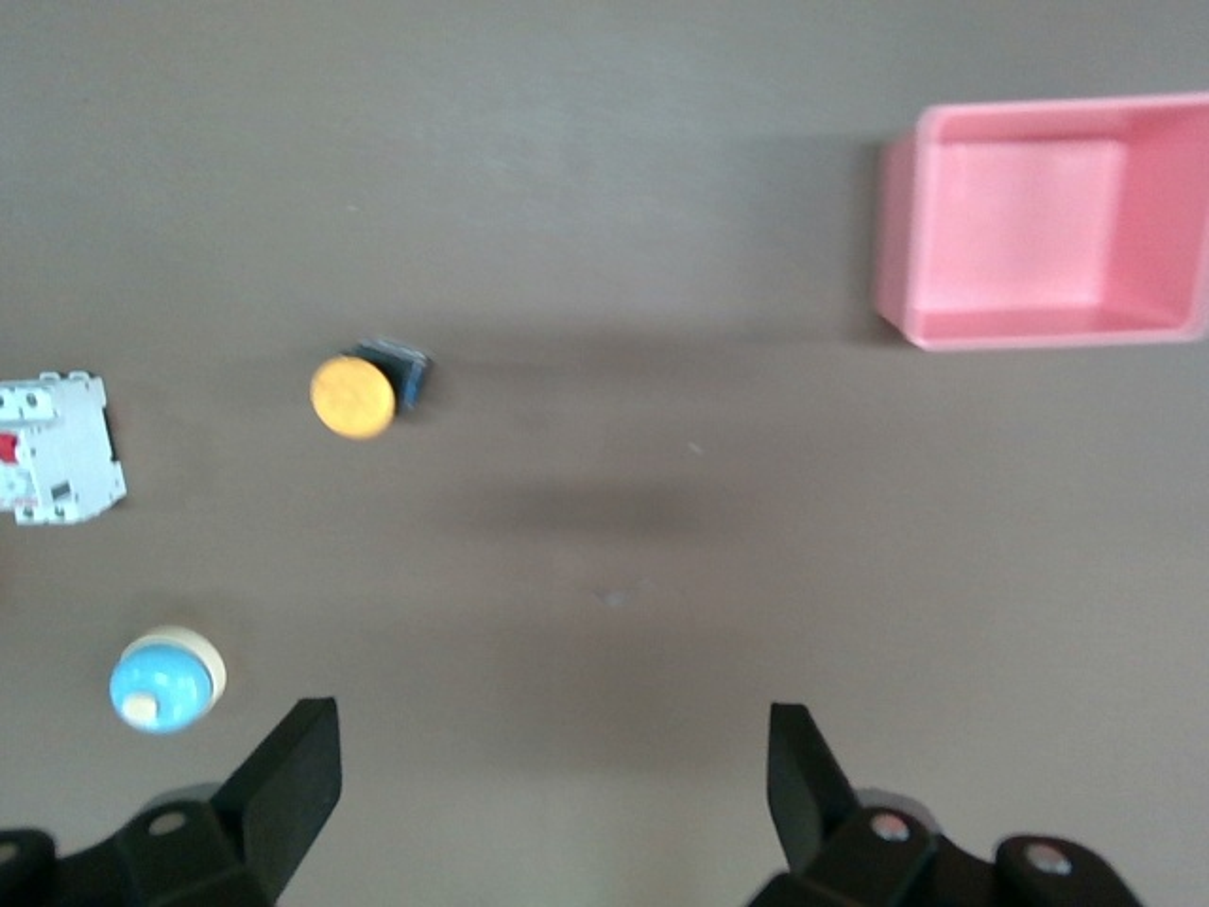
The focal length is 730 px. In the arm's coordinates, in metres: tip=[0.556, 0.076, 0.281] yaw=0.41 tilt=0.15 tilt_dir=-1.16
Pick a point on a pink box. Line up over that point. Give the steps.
Pink box: at (1038, 216)
Spot straight below the gripper: (586, 431)
Gap right in the picture ≈ 0.255 m
Gap up in the picture ≈ 0.123 m
Picture right, in the arm's axes = (cos(yaw), sin(yaw)) = (cos(0.41), sin(0.41)) = (0.917, 0.399)
Picture up, in the arm's axes = (-sin(yaw), cos(yaw)) = (-0.399, 0.917)
Move = gap right × picture right + gap up × picture up = 0.255 × (0.917, 0.399) + 0.123 × (-0.399, 0.917) = (0.185, 0.215) m
New position = tip + move = (0.556, 0.076) + (0.185, 0.215) = (0.741, 0.291) m
Distance to move = √(0.185² + 0.215²) = 0.284 m
Lined up to begin with (within 0.02 m)? 0.284 ≥ 0.02, so no
